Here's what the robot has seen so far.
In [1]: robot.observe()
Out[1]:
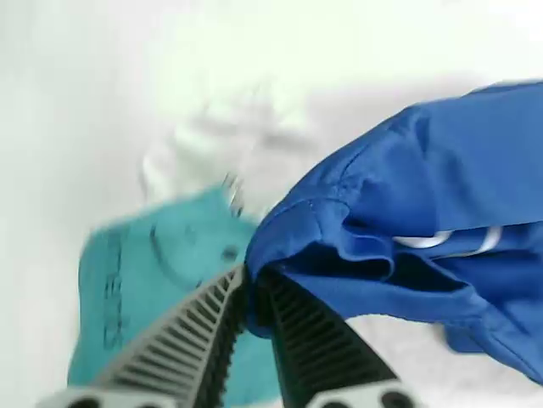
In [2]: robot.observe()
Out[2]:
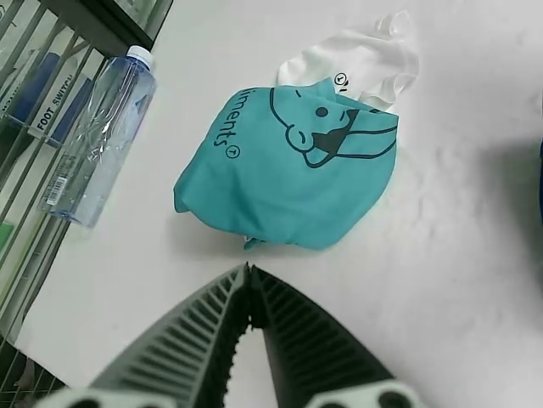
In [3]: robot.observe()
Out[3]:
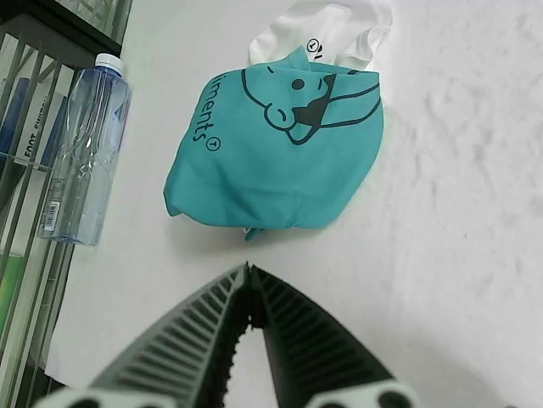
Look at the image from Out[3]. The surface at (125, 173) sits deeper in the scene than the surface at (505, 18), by 19.5 cm.
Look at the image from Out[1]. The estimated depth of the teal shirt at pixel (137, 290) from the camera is 24.3 cm.
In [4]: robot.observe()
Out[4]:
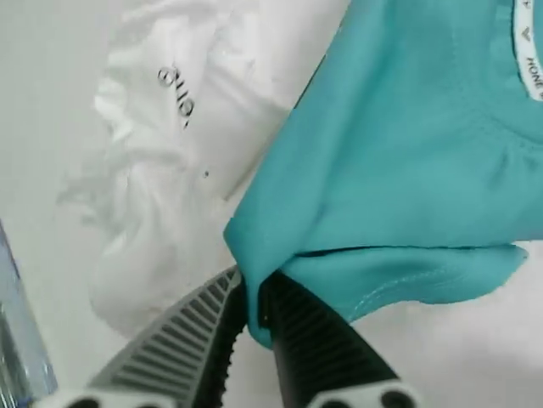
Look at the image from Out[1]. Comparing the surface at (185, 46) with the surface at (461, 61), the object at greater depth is the surface at (185, 46).
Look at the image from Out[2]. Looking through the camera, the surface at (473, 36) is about 33.0 cm away.
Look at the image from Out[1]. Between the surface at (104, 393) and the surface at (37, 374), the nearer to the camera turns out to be the surface at (104, 393).
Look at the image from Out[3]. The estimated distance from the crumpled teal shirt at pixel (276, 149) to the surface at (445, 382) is 19.3 cm.
